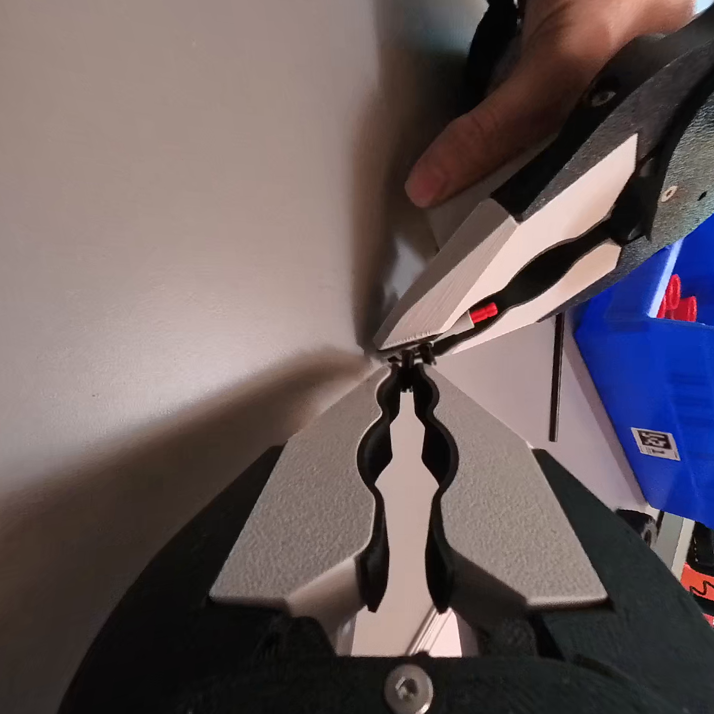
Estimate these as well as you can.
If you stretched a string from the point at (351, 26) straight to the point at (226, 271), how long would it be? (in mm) 105 millimeters.
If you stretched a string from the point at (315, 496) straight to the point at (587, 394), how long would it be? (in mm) 278 millimeters.
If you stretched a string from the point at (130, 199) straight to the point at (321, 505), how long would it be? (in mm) 96 millimeters.
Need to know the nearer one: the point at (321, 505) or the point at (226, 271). The point at (321, 505).
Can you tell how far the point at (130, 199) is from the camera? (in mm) 121 millimeters.
